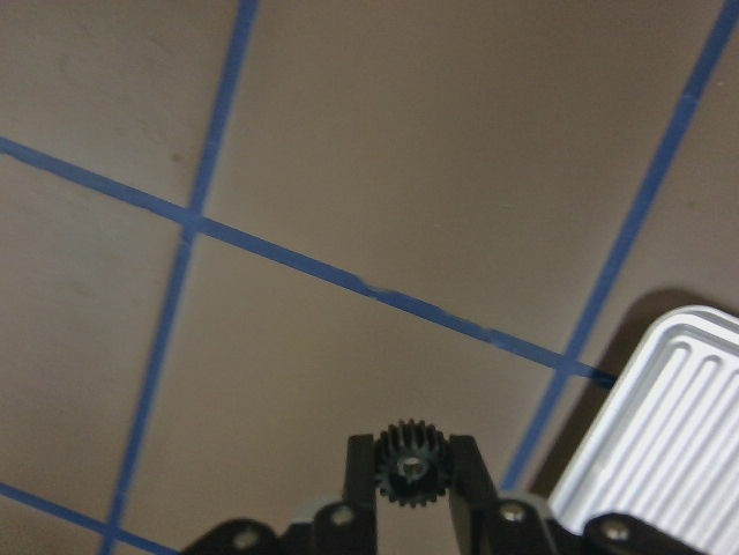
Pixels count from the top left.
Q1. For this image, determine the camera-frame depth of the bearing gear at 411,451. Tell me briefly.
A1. Close to 14.1 cm.

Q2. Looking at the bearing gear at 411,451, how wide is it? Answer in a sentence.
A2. I'd put it at 2.0 cm.

